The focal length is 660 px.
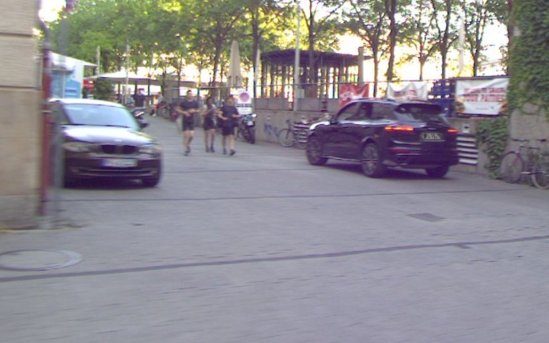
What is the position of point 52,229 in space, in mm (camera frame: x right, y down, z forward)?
(-2398, 588, 7475)

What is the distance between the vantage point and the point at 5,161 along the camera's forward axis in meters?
7.33

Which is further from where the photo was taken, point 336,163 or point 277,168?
point 336,163

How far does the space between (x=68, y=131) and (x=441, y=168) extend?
26.7ft

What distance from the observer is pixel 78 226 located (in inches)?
300

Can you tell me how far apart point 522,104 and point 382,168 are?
3517mm

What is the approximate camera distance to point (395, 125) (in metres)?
13.8

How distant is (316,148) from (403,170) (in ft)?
7.92

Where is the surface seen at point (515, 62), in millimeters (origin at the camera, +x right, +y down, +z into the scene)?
(5481, -2386, 14508)

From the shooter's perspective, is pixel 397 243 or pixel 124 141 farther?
pixel 124 141

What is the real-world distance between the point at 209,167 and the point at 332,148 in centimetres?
308

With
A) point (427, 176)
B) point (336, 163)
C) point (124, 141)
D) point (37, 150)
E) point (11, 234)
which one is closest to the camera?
point (11, 234)

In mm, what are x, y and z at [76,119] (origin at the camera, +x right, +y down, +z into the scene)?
(-3988, -1043, 13734)

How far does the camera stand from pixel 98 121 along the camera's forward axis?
42.6 ft

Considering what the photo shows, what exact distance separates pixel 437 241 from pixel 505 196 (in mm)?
4635

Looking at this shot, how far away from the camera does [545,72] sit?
1372cm

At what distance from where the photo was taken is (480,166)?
1566 centimetres

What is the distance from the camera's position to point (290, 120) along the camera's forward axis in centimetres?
2464

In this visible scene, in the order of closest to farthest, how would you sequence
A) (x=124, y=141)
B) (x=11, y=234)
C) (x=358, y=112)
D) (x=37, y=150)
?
(x=11, y=234) → (x=37, y=150) → (x=124, y=141) → (x=358, y=112)

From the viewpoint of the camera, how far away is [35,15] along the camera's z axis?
803cm

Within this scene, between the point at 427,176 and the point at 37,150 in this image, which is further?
the point at 427,176

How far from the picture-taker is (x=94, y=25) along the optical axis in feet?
222

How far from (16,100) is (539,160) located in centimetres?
1083
